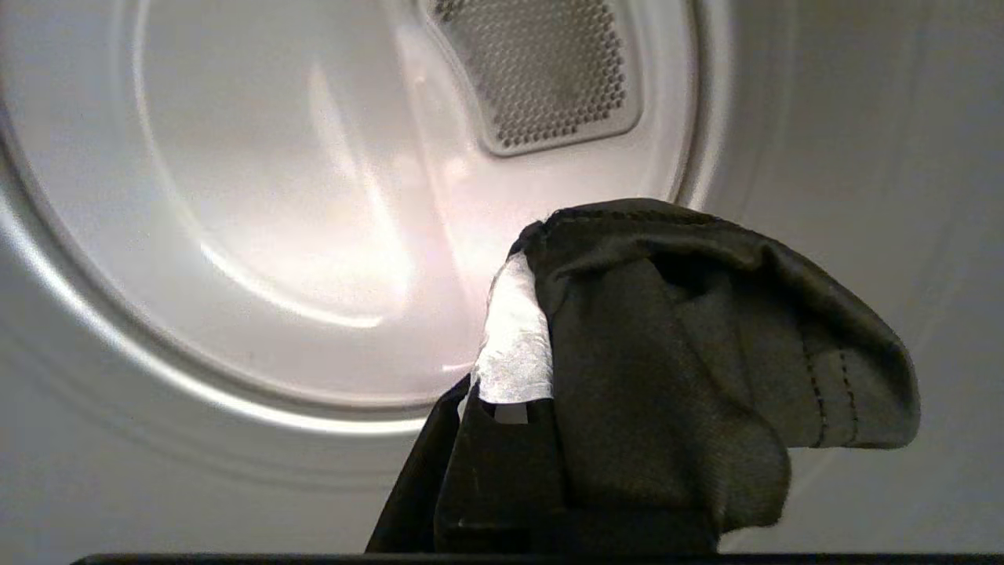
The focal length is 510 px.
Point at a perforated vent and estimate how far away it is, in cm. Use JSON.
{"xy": [541, 71], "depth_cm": 50.3}
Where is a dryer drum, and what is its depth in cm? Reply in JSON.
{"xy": [259, 236], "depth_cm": 52.7}
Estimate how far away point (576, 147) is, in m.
0.540
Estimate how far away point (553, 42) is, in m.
0.492
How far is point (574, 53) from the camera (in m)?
0.498
